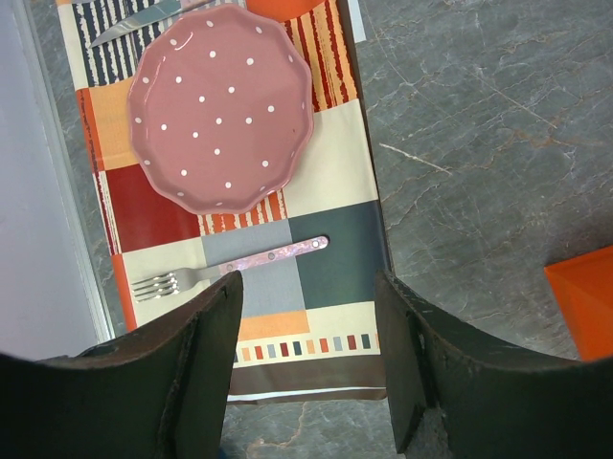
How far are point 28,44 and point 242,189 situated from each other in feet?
1.160

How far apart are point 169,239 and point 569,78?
0.398 m

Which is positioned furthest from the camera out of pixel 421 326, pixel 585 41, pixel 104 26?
pixel 104 26

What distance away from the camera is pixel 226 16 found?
0.352 meters

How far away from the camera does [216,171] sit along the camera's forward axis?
0.374m

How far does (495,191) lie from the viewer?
322mm

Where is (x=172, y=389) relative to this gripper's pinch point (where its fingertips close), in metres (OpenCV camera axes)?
(-0.026, 0.013, -0.075)

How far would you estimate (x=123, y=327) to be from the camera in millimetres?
433

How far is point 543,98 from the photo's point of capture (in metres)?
0.308

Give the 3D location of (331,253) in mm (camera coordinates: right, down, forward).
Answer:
(19, 22, 360)

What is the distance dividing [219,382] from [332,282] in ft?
0.840

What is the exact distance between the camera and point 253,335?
0.388m

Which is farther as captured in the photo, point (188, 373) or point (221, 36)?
point (221, 36)

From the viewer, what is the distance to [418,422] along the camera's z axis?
0.090m

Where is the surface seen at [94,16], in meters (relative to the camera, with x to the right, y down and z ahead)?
(-0.237, -0.234, 0.405)

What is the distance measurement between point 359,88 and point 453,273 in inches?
7.46

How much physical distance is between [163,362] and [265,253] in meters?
0.303

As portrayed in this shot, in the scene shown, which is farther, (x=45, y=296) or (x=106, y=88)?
(x=45, y=296)

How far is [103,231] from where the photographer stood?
428 millimetres

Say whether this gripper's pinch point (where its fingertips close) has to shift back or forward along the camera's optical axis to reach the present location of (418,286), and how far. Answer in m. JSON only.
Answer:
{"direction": "forward", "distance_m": 0.196}

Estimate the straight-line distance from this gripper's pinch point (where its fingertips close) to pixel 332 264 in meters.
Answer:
0.213

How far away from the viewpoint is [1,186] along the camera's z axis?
1.413ft

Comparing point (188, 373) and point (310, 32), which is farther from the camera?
point (310, 32)

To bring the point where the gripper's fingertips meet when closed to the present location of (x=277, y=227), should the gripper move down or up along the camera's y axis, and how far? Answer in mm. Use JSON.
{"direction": "up", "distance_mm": 22}

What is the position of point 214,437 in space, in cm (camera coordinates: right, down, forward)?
(-2.8, 5.9, 10.6)

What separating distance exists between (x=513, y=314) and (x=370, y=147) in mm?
195

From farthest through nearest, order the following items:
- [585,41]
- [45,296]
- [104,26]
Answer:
[45,296] → [104,26] → [585,41]
